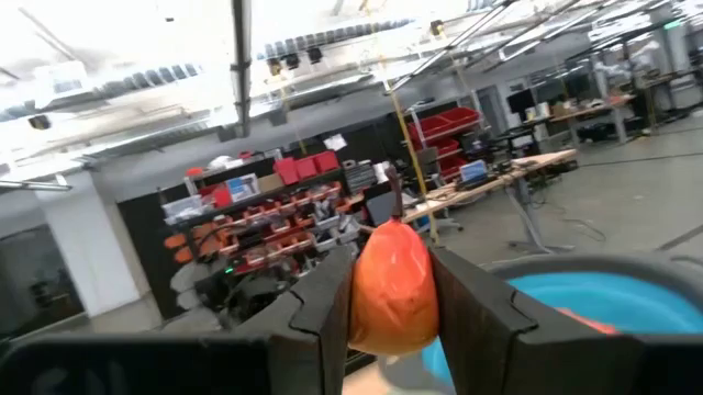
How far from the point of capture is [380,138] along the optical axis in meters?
5.110

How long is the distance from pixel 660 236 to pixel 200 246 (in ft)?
10.956

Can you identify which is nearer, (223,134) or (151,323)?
(151,323)

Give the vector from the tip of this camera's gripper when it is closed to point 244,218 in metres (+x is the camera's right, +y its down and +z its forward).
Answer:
(-0.713, 0.106, 2.189)

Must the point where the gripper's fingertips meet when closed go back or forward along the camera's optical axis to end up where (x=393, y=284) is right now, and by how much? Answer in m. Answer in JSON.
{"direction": "back", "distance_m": 0.018}

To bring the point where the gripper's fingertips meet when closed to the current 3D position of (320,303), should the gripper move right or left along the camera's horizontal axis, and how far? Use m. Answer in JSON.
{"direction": "left", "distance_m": 0.017}

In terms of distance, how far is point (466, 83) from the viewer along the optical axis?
17.252 feet

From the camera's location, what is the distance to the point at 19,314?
4350mm

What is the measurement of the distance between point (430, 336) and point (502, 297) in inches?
1.10

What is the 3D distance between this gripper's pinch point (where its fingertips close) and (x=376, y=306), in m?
0.022

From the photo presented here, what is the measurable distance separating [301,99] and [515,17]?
10.613 feet

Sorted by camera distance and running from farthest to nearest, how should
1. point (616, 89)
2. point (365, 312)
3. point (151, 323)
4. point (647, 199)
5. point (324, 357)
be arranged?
1. point (616, 89)
2. point (151, 323)
3. point (647, 199)
4. point (365, 312)
5. point (324, 357)

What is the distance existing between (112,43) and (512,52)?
498.0 centimetres

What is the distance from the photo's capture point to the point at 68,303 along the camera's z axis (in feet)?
14.662

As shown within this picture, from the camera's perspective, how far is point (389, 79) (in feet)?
16.731

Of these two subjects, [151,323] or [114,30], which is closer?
[114,30]

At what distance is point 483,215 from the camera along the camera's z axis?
460.6 cm

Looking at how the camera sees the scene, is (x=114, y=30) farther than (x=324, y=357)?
Yes

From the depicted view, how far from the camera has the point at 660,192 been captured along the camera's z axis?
10.819 ft

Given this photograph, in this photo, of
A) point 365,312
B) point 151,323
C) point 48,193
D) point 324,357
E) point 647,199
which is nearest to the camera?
point 324,357

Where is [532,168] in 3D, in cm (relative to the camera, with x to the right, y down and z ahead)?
(136.9, -23.9, 268.9)

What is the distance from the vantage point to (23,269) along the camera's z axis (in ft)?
14.418

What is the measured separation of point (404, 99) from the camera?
5.224 metres

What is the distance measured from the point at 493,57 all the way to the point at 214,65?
3944mm

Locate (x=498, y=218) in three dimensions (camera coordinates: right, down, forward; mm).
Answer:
(1754, 232, 4261)

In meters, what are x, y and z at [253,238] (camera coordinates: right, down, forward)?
(-0.661, 0.259, 2.357)

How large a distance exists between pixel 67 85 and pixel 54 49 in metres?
0.313
